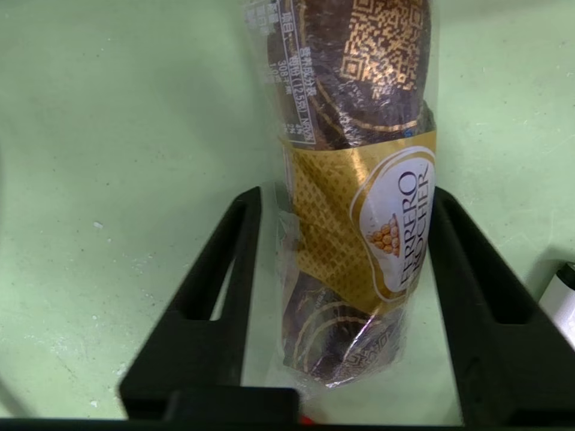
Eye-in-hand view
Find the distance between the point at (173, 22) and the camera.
115 mm
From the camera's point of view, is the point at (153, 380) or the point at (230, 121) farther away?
the point at (230, 121)
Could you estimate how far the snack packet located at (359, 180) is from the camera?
90 mm
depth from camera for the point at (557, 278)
118 mm
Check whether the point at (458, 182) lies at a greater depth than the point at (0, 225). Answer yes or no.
no
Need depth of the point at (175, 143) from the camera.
128 mm
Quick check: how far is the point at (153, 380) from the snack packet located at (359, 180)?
59 mm
